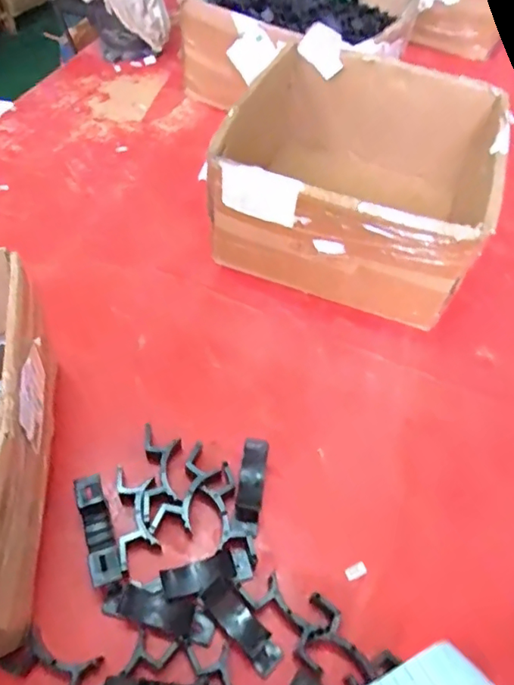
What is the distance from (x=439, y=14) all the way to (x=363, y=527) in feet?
3.368

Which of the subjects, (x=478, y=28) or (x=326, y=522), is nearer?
(x=326, y=522)

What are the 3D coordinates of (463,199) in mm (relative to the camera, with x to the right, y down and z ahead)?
(319, -221, 817)

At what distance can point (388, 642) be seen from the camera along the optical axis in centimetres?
47.5

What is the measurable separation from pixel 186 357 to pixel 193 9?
606 mm

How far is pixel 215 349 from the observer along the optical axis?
25.81 inches

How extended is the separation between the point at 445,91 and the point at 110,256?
0.528 m

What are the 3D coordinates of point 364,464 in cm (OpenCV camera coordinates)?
(11.7, 13.2, 57.9)

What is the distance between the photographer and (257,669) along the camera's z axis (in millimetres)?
467

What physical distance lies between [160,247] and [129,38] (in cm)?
56.2

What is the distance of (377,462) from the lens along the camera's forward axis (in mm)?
582

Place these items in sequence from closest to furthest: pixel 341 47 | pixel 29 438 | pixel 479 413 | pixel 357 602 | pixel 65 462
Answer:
pixel 29 438, pixel 357 602, pixel 65 462, pixel 479 413, pixel 341 47

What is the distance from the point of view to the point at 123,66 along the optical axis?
104.2 cm

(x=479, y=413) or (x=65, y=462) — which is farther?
(x=479, y=413)

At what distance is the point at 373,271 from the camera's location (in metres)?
0.632

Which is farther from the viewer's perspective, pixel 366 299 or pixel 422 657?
pixel 366 299

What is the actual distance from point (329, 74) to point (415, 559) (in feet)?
2.145

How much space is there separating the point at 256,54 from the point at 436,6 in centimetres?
45.3

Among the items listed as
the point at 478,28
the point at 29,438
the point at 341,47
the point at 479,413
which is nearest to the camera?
the point at 29,438

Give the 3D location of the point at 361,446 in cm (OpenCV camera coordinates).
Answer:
(11.6, 11.6, 58.9)

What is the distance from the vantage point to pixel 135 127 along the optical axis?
36.83 inches

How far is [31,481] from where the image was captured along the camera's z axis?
43.8cm

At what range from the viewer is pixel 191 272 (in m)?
0.731
